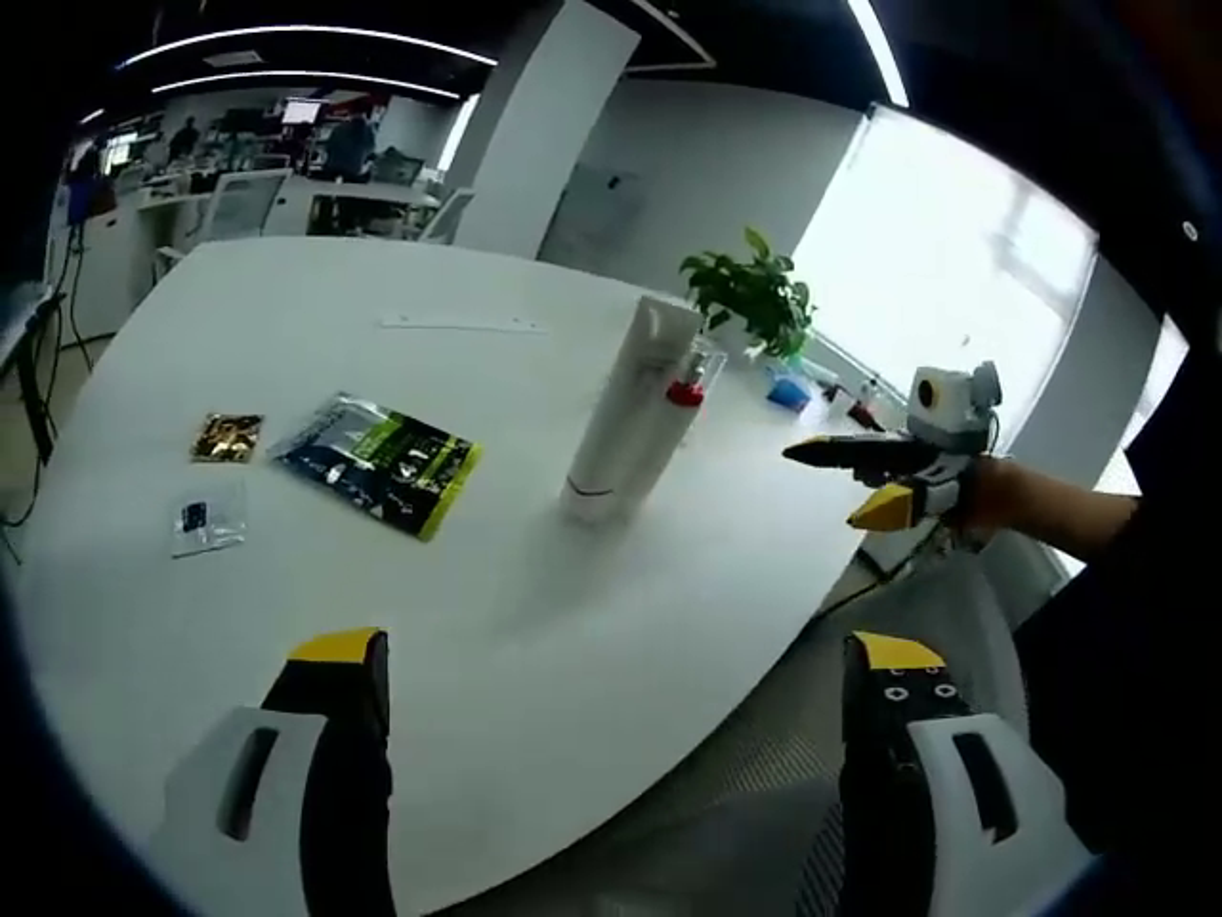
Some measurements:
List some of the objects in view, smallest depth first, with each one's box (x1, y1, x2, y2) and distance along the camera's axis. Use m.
white cylindrical bottle: [561, 296, 703, 523], 0.246 m
black green snack packet: [271, 394, 481, 541], 0.284 m
white ruler: [380, 313, 548, 334], 0.503 m
blue object: [768, 376, 811, 413], 0.906 m
green potted plant: [680, 227, 815, 359], 0.945 m
gray mesh chair: [418, 187, 475, 245], 1.602 m
gray mesh chair: [372, 147, 426, 187], 2.523 m

